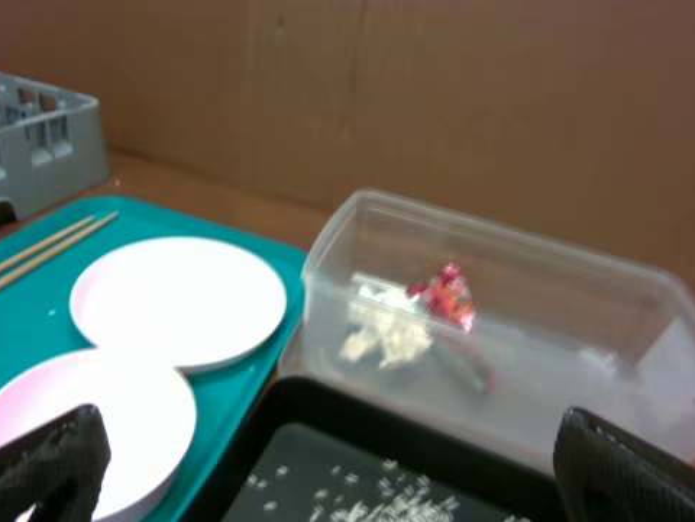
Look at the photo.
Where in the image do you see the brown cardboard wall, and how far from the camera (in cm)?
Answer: (451, 100), 55.8 centimeters
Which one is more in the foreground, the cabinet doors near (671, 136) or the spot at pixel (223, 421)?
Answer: not in frame
